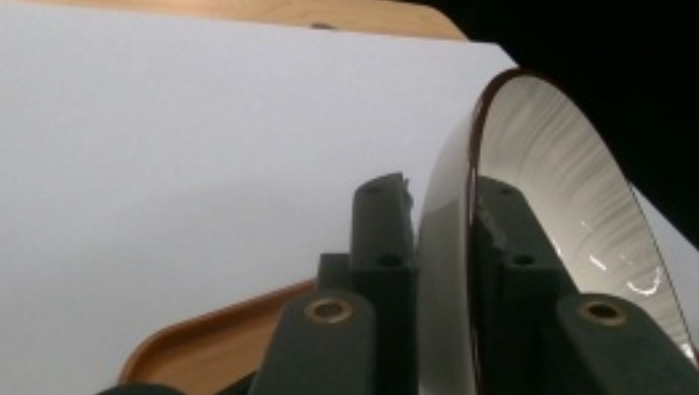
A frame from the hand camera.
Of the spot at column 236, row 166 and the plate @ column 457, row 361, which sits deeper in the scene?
The spot at column 236, row 166
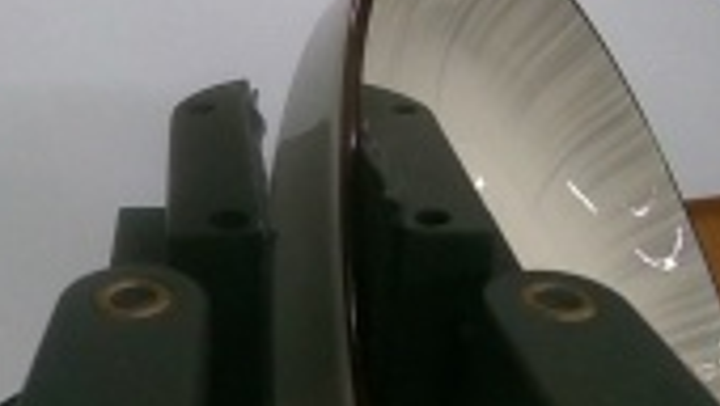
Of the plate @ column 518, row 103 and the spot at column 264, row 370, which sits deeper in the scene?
The plate @ column 518, row 103
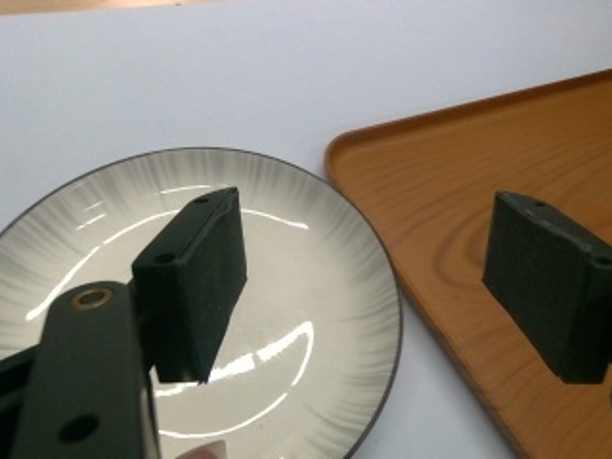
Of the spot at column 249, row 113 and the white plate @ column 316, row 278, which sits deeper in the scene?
The spot at column 249, row 113
